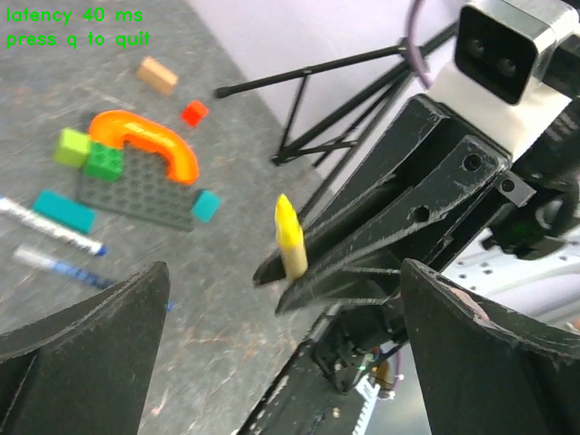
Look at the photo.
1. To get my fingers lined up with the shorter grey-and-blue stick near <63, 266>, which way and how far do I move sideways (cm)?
left by 18.8cm
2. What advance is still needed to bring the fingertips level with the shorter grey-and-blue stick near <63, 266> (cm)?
~10.2cm
